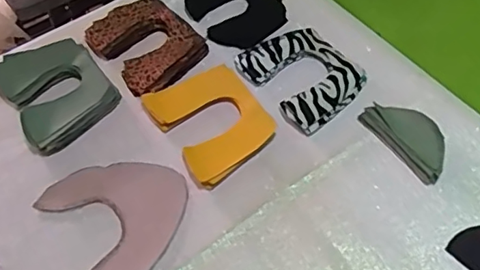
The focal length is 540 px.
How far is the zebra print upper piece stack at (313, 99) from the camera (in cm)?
75.1
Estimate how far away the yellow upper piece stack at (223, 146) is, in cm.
70.3
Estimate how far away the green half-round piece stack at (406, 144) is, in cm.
67.7
